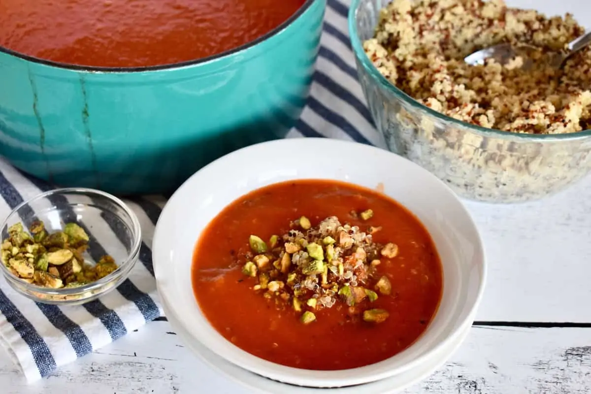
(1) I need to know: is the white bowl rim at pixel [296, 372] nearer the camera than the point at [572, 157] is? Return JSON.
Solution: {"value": true}
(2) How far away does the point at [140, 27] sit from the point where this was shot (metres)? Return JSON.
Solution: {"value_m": 0.807}
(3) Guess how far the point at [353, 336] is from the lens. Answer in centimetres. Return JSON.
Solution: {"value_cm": 68.7}
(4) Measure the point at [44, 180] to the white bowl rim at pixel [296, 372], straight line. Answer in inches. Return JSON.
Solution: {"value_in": 12.0}
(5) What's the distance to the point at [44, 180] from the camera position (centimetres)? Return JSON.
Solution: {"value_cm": 83.9}
